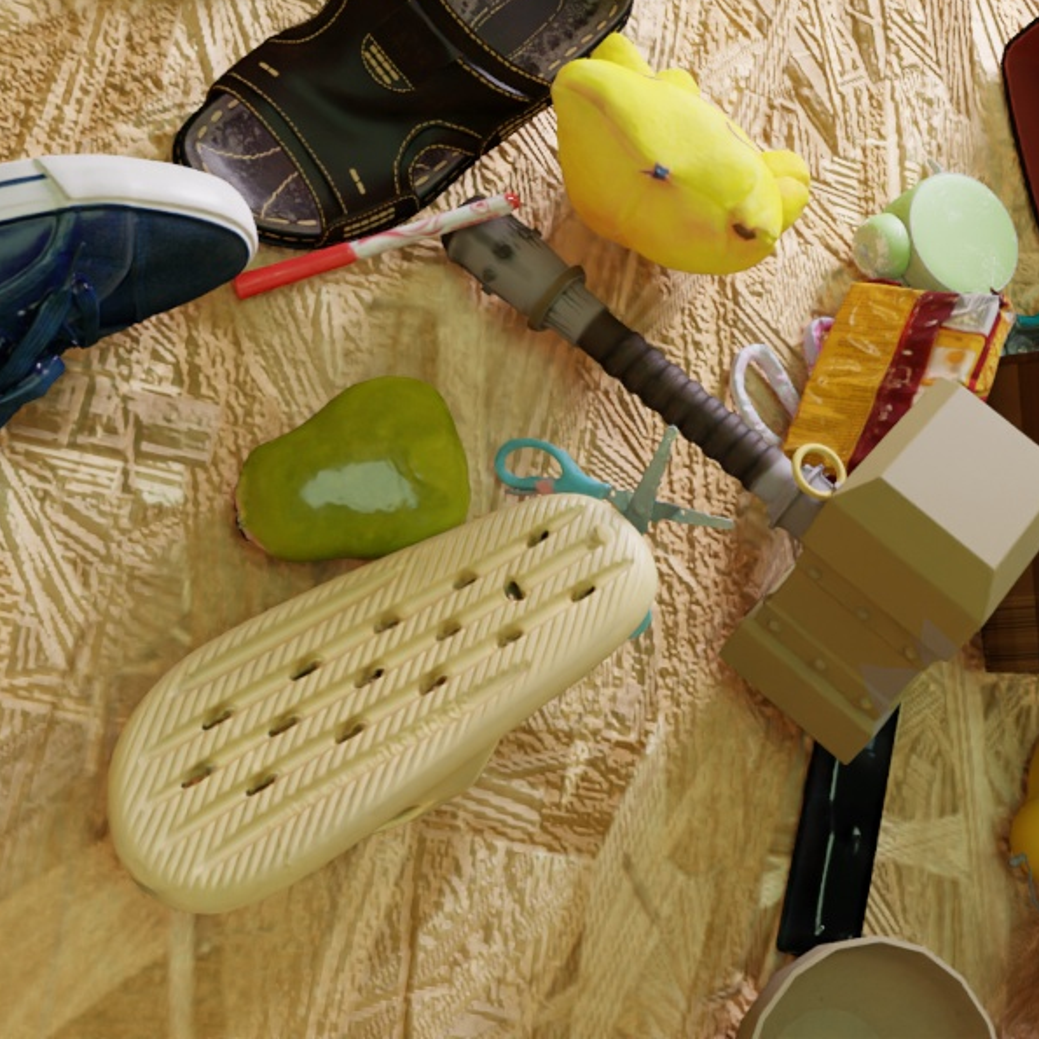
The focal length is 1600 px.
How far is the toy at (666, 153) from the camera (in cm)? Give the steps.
Edges: (553, 83), (775, 251)
Physical span across the line of sight ≈ 14.0 cm
Span in the image = √((775 - 553)² + (251 - 83)²) = 278 px
Depth = focal length · physical span / span in the image = 1600 · 14.0 / 278 = 80.6 cm
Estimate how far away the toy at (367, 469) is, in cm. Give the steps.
Edges: (234, 490), (470, 490)
Physical span across the line of sight ≈ 11.0 cm
Span in the image = 470 - 234 = 236 px
Depth = focal length · physical span / span in the image = 1600 · 11.0 / 236 = 74.6 cm
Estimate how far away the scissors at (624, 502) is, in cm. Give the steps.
Edges: (494, 456), (733, 524)
Physical span across the line of sight ≈ 12.1 cm
Span in the image = √((733 - 494)² + (524 - 456)²) = 248 px
Depth = focal length · physical span / span in the image = 1600 · 12.1 / 248 = 78.1 cm
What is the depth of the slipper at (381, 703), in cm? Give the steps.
Edges: (114, 842), (652, 544)
Physical span across the line of sight ≈ 27.4 cm
Span in the image = √((652 - 114)² + (842 - 544)²) = 615 px
Depth = focal length · physical span / span in the image = 1600 · 27.4 / 615 = 71.3 cm
